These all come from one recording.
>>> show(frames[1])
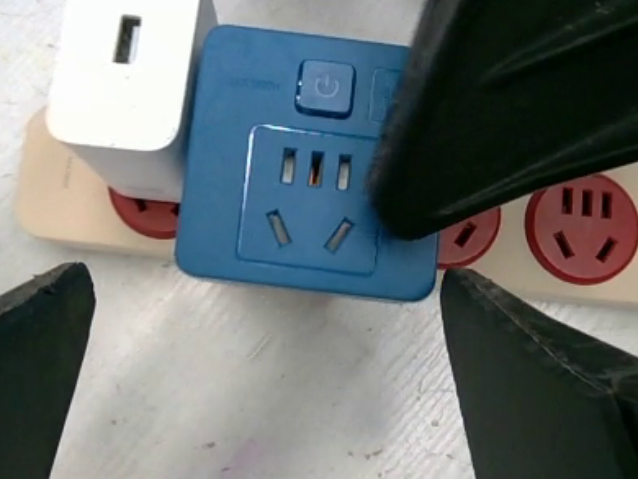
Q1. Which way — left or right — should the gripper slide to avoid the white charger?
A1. Right

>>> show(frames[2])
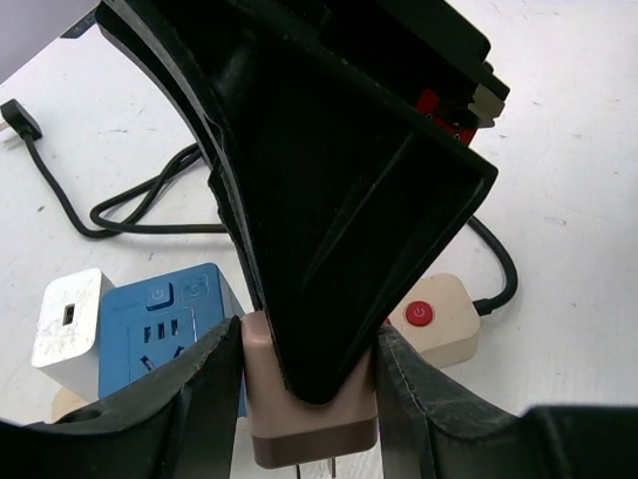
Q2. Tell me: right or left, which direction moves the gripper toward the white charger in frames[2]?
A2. Left

